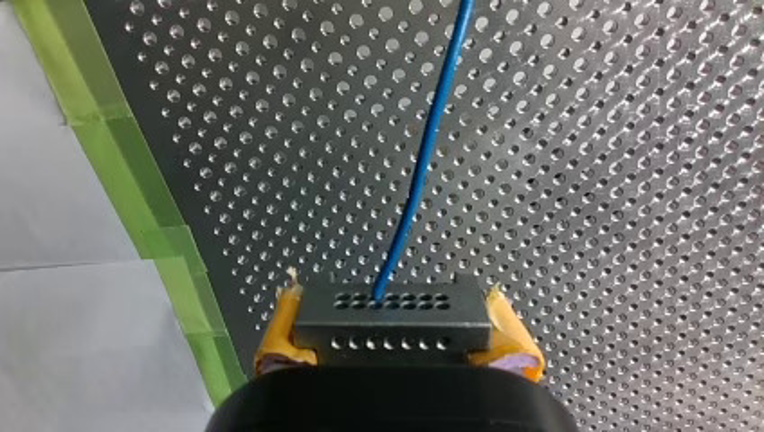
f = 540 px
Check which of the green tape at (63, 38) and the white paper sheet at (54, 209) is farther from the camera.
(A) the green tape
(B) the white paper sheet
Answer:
B
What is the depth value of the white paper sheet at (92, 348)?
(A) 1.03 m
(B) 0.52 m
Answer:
B
